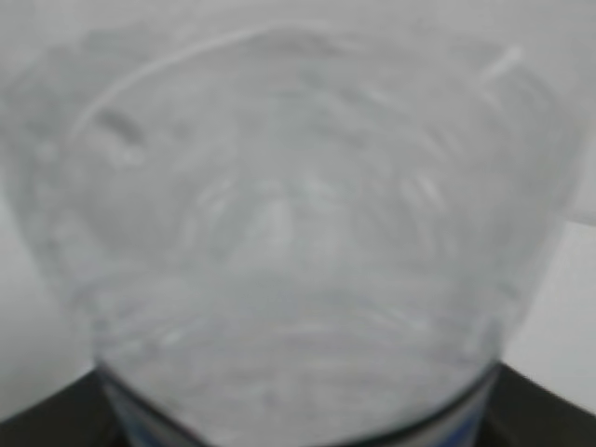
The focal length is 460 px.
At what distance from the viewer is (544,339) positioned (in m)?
0.310

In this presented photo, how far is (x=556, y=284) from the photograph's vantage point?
35.2 cm

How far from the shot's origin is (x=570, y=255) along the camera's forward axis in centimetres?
37.9

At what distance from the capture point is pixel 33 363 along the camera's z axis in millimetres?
287

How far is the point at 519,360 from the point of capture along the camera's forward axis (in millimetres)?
297

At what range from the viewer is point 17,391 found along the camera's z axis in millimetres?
271

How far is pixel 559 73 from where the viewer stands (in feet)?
1.152

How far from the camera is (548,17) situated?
32.9 centimetres

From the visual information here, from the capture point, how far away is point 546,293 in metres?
0.344
